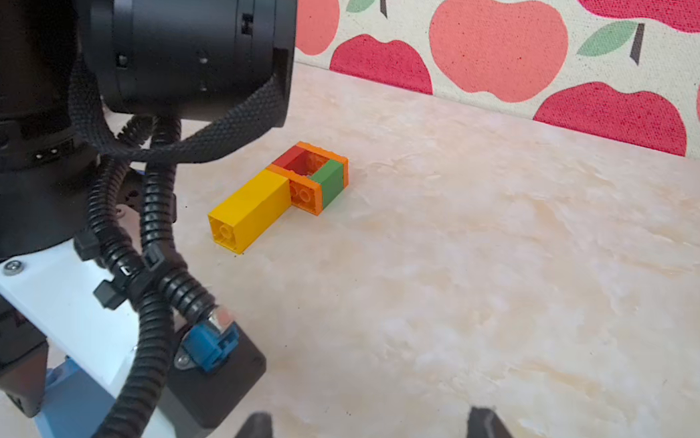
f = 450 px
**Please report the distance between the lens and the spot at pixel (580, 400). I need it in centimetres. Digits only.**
31.1

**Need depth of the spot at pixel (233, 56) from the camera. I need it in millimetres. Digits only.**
125

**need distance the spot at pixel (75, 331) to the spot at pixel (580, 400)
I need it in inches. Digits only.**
12.0

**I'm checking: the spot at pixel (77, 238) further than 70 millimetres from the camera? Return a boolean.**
True

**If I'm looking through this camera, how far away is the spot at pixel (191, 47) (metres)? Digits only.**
0.123

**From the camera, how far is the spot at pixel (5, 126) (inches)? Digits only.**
5.4

